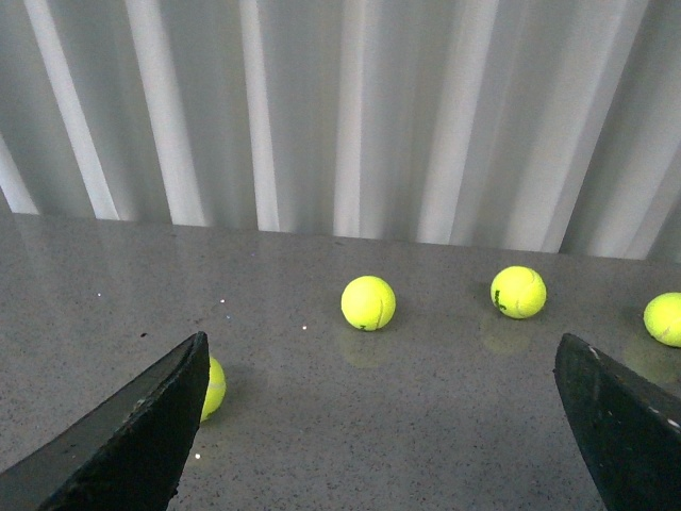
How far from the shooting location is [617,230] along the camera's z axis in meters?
0.714

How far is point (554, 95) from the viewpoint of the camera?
0.627 m

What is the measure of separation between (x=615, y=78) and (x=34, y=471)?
0.744 meters

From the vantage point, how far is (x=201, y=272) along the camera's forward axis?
0.646 meters

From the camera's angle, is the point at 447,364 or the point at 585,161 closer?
the point at 447,364

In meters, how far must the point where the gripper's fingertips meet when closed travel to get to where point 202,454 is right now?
0.350

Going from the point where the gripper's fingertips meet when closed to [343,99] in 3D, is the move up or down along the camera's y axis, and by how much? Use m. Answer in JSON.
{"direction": "up", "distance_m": 0.268}

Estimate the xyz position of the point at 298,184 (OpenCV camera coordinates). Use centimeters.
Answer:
(-7.3, -13.5, 74.3)

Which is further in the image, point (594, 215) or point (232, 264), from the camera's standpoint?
point (594, 215)

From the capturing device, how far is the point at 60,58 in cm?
63.0

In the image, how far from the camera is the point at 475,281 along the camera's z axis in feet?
2.158

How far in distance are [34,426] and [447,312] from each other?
485 mm

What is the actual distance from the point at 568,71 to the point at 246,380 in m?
0.607

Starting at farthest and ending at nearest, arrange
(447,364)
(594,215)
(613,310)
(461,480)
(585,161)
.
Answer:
(594,215) → (585,161) → (613,310) → (447,364) → (461,480)

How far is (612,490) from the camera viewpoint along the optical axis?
3.23 inches

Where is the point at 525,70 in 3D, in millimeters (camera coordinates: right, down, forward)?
(270, -279, 614)

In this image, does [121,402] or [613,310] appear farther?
[613,310]

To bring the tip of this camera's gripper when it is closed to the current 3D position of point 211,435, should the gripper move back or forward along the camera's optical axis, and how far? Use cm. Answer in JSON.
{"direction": "forward", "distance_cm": 30.1}

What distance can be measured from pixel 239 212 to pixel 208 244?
0.100 m

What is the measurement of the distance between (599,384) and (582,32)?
65.9cm

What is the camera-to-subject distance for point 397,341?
531 mm

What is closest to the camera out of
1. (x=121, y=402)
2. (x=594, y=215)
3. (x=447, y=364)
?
(x=121, y=402)

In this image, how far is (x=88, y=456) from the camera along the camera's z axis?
0.203ft

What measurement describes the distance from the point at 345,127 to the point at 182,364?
628 mm

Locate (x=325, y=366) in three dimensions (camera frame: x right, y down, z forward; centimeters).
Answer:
(-1.7, 12.0, 48.7)

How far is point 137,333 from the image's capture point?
0.522 meters

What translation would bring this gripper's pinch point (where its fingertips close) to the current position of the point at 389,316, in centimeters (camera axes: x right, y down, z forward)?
(5.4, 4.8, 43.5)
